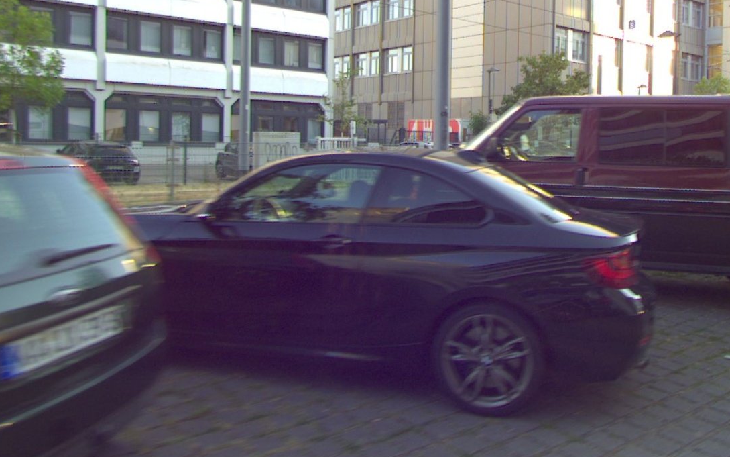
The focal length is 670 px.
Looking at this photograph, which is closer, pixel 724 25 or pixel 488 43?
pixel 488 43

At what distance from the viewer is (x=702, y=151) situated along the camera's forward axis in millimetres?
5951

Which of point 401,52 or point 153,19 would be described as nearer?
point 153,19

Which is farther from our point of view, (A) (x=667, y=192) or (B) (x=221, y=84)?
(B) (x=221, y=84)

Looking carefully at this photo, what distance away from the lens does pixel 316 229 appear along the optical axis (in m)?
3.94

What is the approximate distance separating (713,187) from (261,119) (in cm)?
3577

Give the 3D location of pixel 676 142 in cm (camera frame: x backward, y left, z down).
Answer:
(-584, -285, -75)

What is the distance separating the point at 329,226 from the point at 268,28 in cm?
3229

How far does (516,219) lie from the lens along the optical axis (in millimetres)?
3733

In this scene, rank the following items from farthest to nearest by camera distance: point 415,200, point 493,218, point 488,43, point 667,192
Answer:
point 488,43 → point 667,192 → point 415,200 → point 493,218

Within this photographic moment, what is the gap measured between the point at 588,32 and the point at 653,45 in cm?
881

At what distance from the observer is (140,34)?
31064mm

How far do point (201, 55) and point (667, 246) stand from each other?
3480cm

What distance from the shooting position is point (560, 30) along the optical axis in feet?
146

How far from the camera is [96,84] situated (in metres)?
30.0

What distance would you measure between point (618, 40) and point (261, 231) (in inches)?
2020

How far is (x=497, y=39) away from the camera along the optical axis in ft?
156

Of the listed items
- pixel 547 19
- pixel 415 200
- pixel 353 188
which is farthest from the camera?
pixel 547 19

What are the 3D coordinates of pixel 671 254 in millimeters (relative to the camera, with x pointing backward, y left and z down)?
(-5902, -2790, 236)

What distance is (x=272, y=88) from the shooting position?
34.8 m

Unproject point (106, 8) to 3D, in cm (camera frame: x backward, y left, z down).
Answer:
(-3003, 1153, -948)

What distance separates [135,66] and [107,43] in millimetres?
4614

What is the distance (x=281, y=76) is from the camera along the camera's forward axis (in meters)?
35.0
